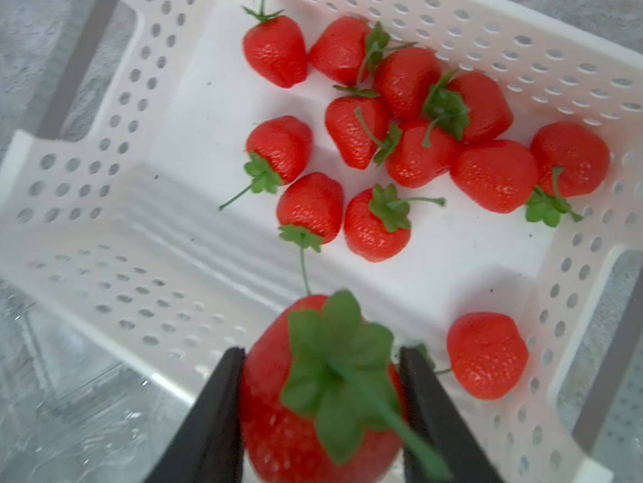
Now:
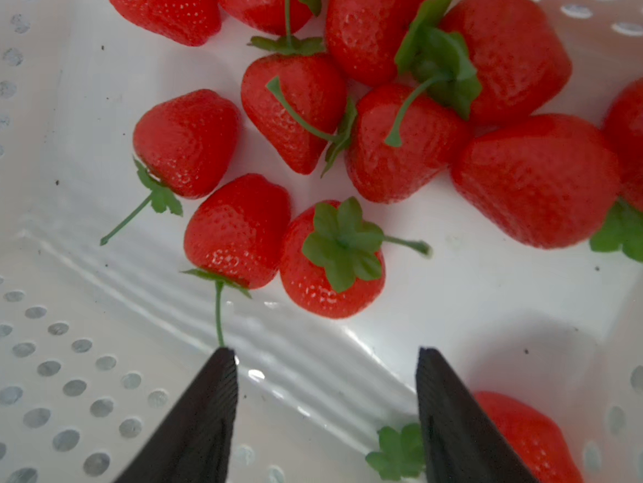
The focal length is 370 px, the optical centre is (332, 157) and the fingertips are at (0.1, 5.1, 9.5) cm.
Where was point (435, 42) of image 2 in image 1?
[444, 96]
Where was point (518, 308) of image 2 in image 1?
[487, 262]
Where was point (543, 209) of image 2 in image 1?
[499, 188]
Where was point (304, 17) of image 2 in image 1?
[364, 77]
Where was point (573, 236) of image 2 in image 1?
[515, 205]
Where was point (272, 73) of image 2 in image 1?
[355, 105]
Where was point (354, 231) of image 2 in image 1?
[396, 200]
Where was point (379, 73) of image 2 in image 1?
[411, 111]
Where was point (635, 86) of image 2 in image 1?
[545, 128]
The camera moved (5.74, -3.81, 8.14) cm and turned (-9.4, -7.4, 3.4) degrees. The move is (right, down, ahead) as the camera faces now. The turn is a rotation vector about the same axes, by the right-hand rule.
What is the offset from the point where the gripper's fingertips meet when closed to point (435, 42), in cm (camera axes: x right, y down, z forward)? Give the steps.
Same point in image 1: (444, 96)
Lens distortion: small
With the camera's turn undone = (444, 96) rotated by (9.4, 7.4, -3.4) degrees = (499, 18)
Parallax in x = 499 - 435 = 64 px
Pixels from centre = 499 - 332 = 167 px
Depth = (focal length * move right - pixels from centre * move ahead) / parallax = (370 * 5.74 - 167 * 8.14) / 64 = (2123.8 - 1359.38) / 64 = 764.42 / 64 = 11.9 cm
Right of the camera ~ 3.3 cm
Down from the camera ~ -3.5 cm
Offset = (right, down, depth) - fingertips = (3.3, -3.5, 11.9) - (0.1, 5.1, 9.5) = (3.2, -8.6, 2.4) cm
Between the fingers? no
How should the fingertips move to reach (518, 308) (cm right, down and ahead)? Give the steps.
Same point in image 1: (487, 262)
Lens distortion: small
With the camera's turn undone = (487, 262) rotated by (9.4, 7.4, -3.4) degrees = (545, 192)
Parallax in y = 192 - 308 = -116 px
Pixels from centre = 192 - 157 = 35 px
Depth = (focal length * move down - pixels from centre * move ahead) / parallax = (370 * (-3.81) - 35 * 8.14) / (-116) = (-1409.7 - 284.9) / (-116) = -1694.6 / (-116) = 14.6 cm
Right of the camera ~ 7.3 cm
Down from the camera ~ 5.6 cm
Offset = (right, down, depth) - fingertips = (7.3, 5.6, 14.6) - (0.1, 5.1, 9.5) = (7.2, 0.5, 5.1) cm
Between the fingers? no
